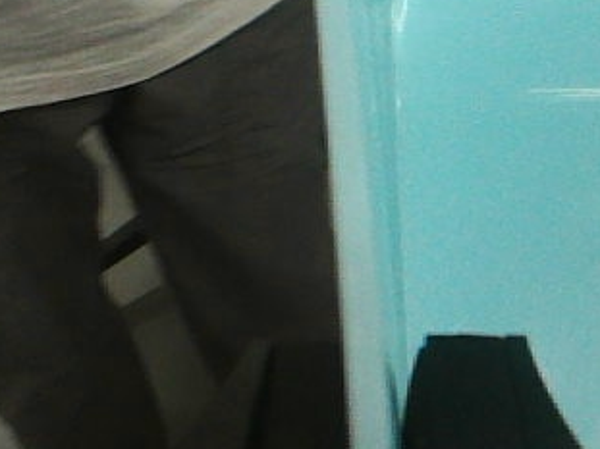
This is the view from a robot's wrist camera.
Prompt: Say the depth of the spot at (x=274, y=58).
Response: around 64.6 centimetres

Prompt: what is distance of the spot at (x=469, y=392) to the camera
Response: around 9.6 centimetres

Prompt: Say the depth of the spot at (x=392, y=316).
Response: around 11.9 centimetres

